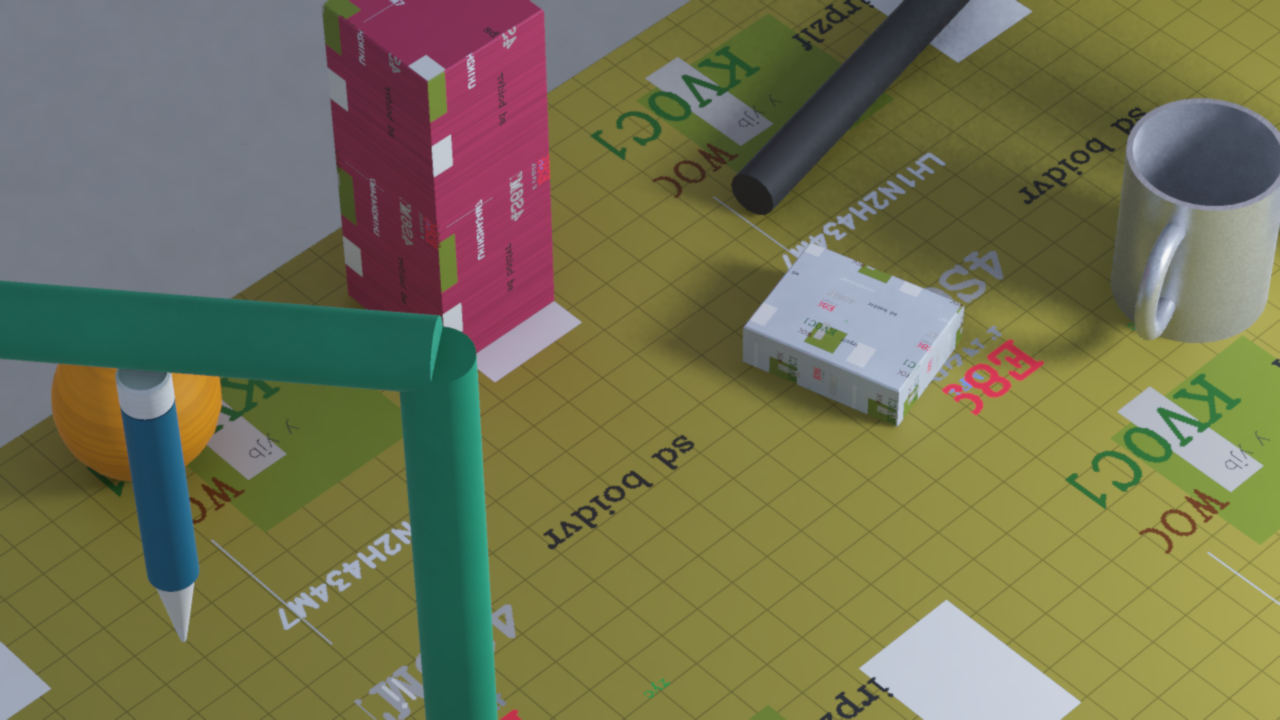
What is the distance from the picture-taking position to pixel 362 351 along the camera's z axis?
1.174m

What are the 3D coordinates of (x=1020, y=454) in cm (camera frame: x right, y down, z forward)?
(17.6, 4.4, 176.8)

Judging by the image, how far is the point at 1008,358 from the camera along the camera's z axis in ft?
5.937

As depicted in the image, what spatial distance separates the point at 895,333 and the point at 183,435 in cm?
33.5

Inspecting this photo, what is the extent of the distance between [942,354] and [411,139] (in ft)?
0.914

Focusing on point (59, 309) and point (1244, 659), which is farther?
point (1244, 659)

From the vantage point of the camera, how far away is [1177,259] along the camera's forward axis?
177.8cm

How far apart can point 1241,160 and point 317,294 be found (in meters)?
0.447

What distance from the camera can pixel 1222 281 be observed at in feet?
5.859

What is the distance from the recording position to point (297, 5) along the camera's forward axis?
9.884ft

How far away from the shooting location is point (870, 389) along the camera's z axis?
177.2 cm

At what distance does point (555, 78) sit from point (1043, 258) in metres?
1.141

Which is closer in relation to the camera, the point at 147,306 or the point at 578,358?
the point at 147,306

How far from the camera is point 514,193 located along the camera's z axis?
1762 millimetres

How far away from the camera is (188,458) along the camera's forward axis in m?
1.739

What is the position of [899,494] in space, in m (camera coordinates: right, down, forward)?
(0.119, 0.062, 1.752)

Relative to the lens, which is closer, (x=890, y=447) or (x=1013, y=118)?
(x=890, y=447)

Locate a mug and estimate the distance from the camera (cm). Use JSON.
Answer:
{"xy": [1189, 246], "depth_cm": 176.9}
